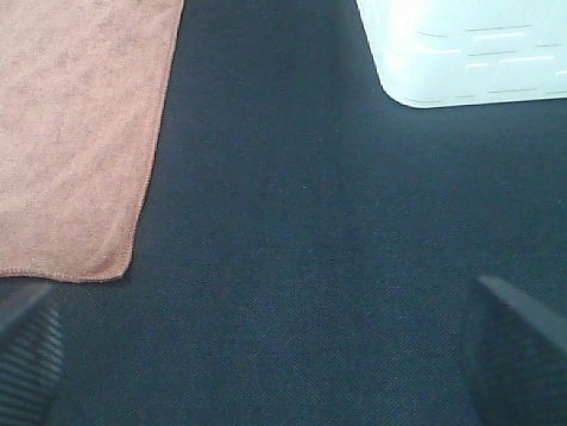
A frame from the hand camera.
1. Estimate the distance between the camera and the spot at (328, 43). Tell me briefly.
The spot at (328, 43) is at a depth of 20.5 inches.
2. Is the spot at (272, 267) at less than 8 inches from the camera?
no
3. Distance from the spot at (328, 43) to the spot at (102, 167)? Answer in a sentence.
A straight line from the spot at (102, 167) to the spot at (328, 43) would be 8.9 inches long.
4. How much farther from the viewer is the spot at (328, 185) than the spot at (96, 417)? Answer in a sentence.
The spot at (328, 185) is farther from the camera than the spot at (96, 417) by 3.6 inches.
